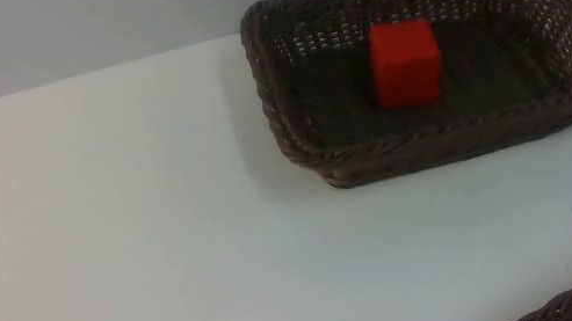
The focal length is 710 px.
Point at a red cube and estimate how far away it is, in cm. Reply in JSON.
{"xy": [406, 57], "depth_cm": 56.3}
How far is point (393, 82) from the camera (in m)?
0.575
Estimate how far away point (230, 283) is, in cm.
52.1
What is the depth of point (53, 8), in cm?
59.3
